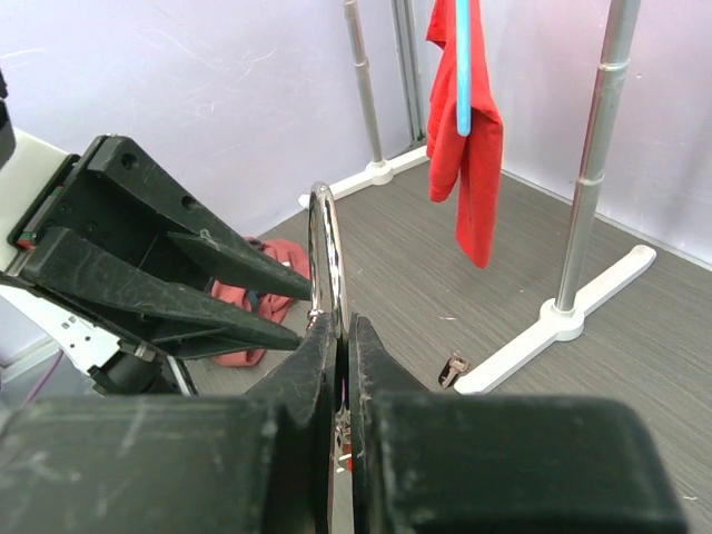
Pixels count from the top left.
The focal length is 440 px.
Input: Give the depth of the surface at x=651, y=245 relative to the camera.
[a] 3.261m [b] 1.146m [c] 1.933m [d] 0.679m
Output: [d] 0.679m
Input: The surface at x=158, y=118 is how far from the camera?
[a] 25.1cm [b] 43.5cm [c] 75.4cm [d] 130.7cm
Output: [c] 75.4cm
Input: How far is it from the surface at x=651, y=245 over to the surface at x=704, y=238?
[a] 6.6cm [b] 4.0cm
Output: [a] 6.6cm
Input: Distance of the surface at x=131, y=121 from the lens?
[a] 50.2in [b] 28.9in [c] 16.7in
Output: [b] 28.9in
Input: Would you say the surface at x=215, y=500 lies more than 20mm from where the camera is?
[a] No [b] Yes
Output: [b] Yes
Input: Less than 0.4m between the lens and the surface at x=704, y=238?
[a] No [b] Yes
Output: [a] No
